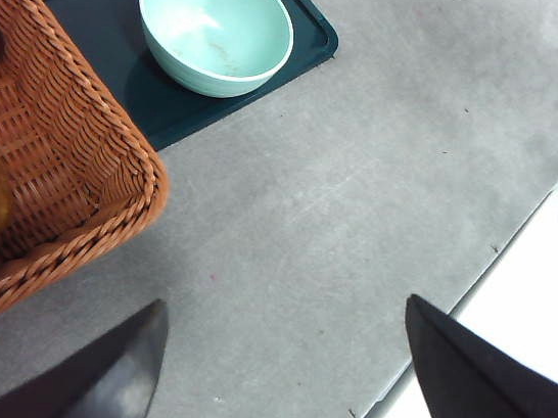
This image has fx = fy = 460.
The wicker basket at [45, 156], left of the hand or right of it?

Left

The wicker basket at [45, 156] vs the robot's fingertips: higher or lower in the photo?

Higher

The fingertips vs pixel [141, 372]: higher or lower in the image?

Higher

